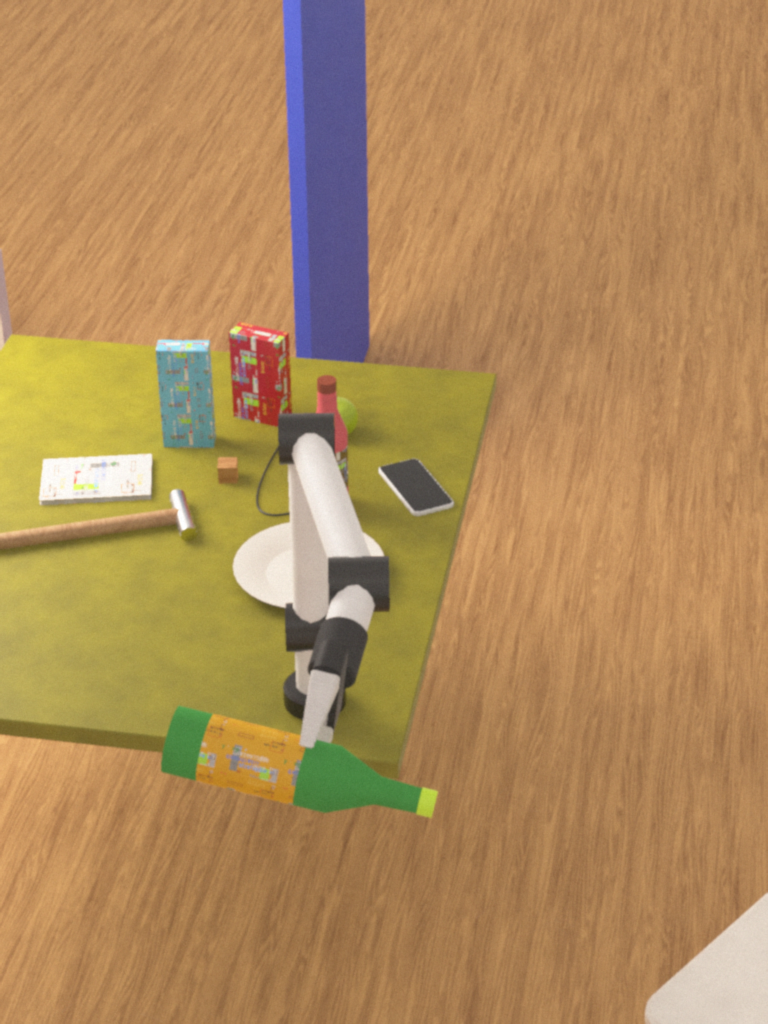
**Judging by depth only, is the box at pixel [260, 373] nearer to the viewer than point [336, 653]?**
nope

**Find the depth of the cube at pixel [227, 470]. Give it in m. Answer in a sentence.**
In this image, the depth of the cube at pixel [227, 470] is roughly 3.23m.

**Compute the depth of point [313, 524] in camera coordinates. Give it in m. Answer in a sentence.**
From the lens, point [313, 524] is about 2.61m away.

**How far into the scene is the book at pixel [96, 479], counting from the camera (m)? Answer in a sentence.**
The book at pixel [96, 479] appears at a camera distance of 3.24m.

**distance from the hammer at pixel [109, 525] to the box at pixel [260, 373] (m)? Answer in a sentence.**
As the crow flies, the hammer at pixel [109, 525] to the box at pixel [260, 373] is 0.41m.

**What's the range from the camera to the hammer at pixel [109, 525] (m)? Answer in a sentence.**
Along the camera's viewing axis, the hammer at pixel [109, 525] is 3.11m out.

**How far are the book at pixel [96, 479] and point [336, 653] from each other (m)? Answer in a sentence.**
Going straight from the book at pixel [96, 479] to point [336, 653] covers 1.12m.

